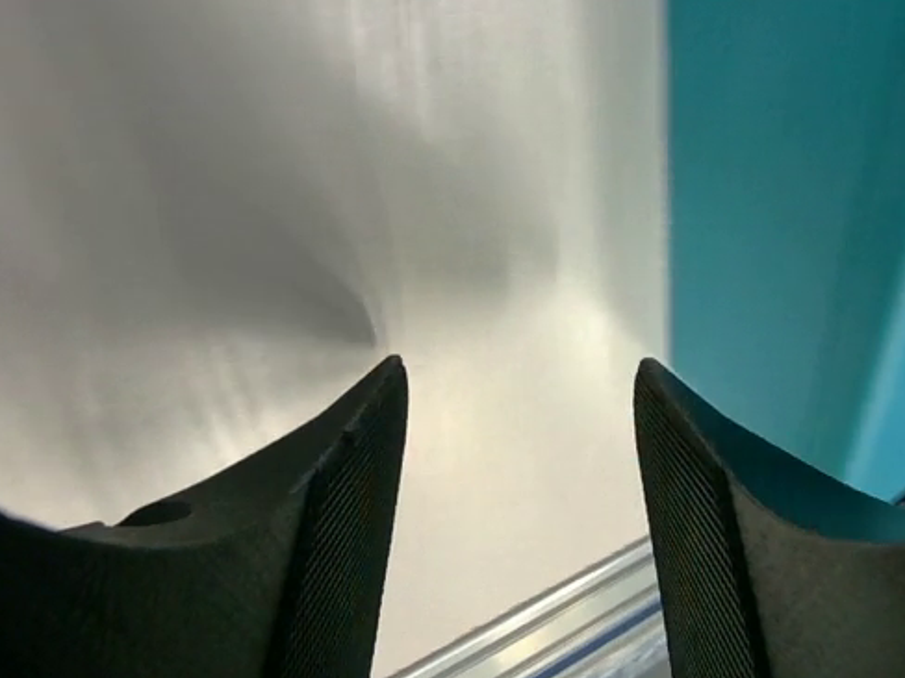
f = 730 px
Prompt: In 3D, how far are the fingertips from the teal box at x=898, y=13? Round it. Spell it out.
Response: nine centimetres

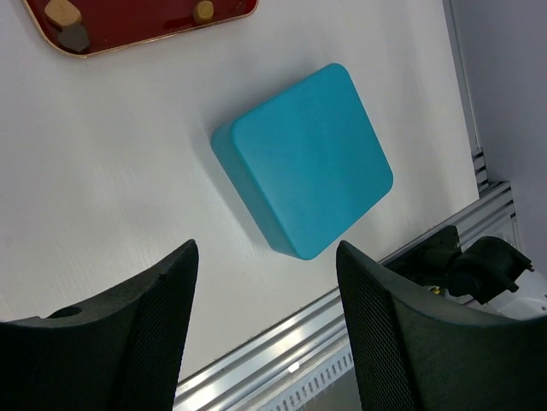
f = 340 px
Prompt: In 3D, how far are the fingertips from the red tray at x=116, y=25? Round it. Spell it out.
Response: thirty-three centimetres

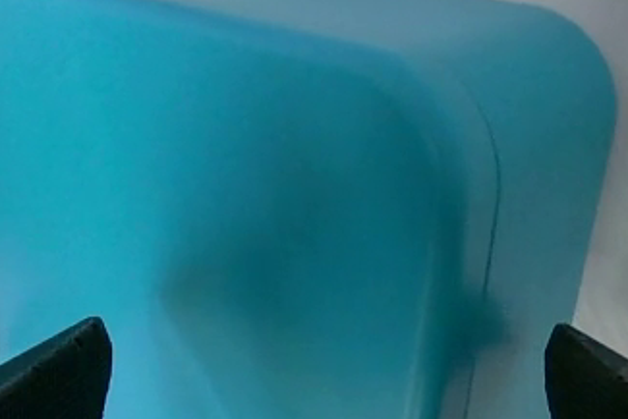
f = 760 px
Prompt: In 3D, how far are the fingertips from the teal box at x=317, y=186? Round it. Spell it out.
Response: four centimetres

